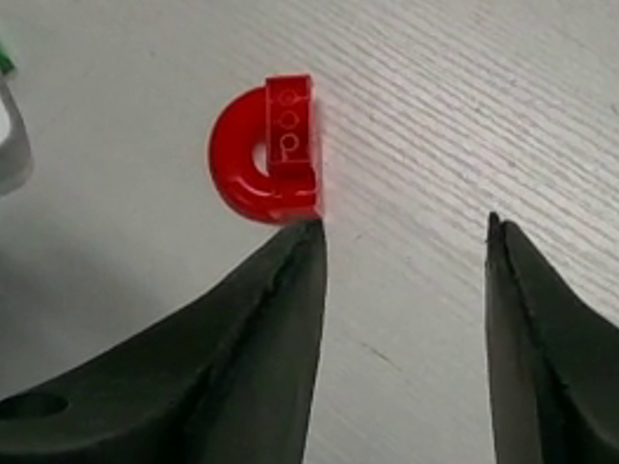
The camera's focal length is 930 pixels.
Estimate, in the real 3D scene, the distance from the glossy red arch at (267, 151) to the spot at pixel (608, 234). Answer in a sentence.
The vector from the glossy red arch at (267, 151) to the spot at pixel (608, 234) has a length of 12.2 cm.
How far is it from the spot at pixel (111, 288) over to the spot at pixel (45, 349)? Answer in a sentence.
The straight-line distance between the spot at pixel (111, 288) and the spot at pixel (45, 349) is 3.0 cm.
I need the actual distance from the spot at pixel (573, 149) to the spot at pixel (45, 62), not the on-screen one. Answer in a sentence.
In the real scene, the spot at pixel (573, 149) and the spot at pixel (45, 62) are separated by 20.0 cm, point to point.
